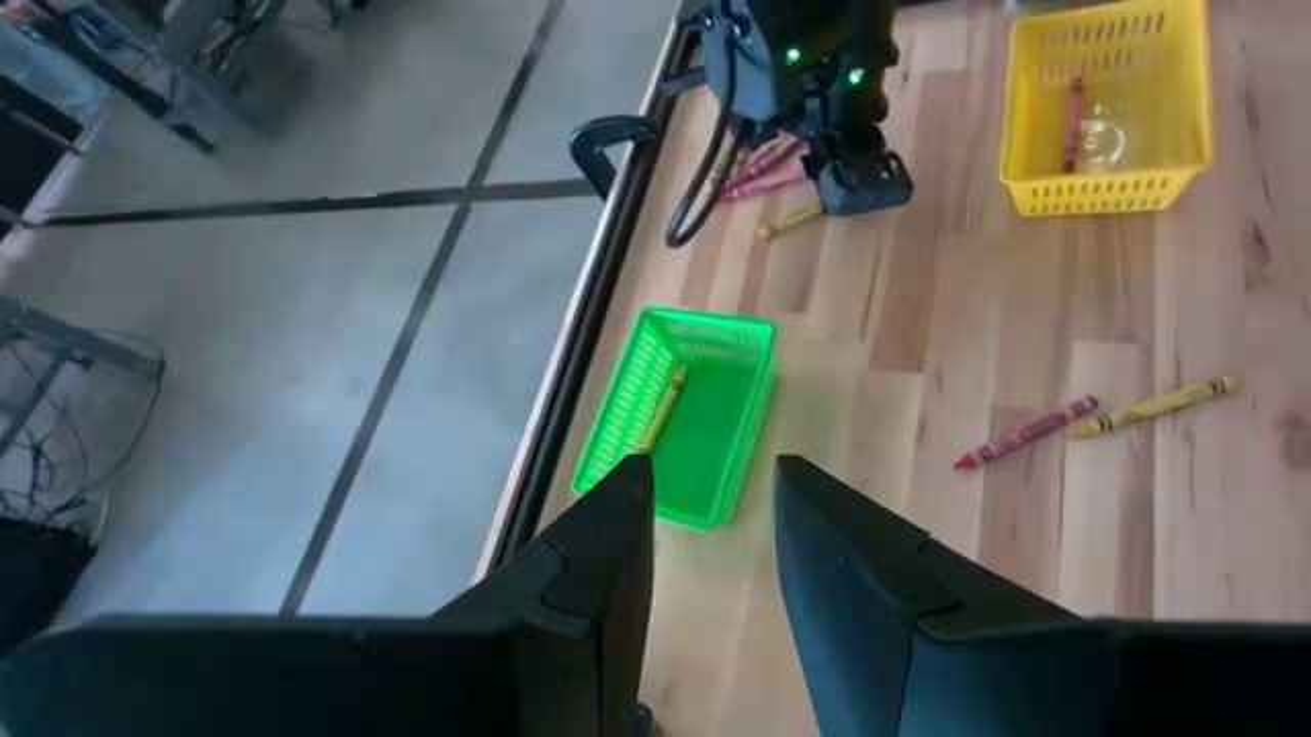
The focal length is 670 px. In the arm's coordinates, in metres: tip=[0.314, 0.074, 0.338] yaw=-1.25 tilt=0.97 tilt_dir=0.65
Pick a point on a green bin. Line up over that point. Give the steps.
Green bin: pixel (687, 416)
Spot straight below the gripper: (938, 692)
Error right in the image ≈ -0.143 m
Error up in the image ≈ 0.203 m
Image right, in the arm's axes = (cos(yaw), sin(yaw)) = (cos(-1.25), sin(-1.25)) = (0.315, -0.949)
Image up, in the arm's axes = (-sin(yaw), cos(yaw)) = (0.949, 0.315)
Move = error right · image right + error up · image up = -0.143 · (0.315, -0.949) + 0.203 · (0.949, 0.315) = (0.148, 0.200) m
New position = tip + move = (0.314, 0.074) + (0.148, 0.200) = (0.462, 0.274) m
Distance to move = √(0.148² + 0.200²) = 0.249 m
Lined up before the move (within 0.02 m)? 0.249 ≥ 0.02, so no
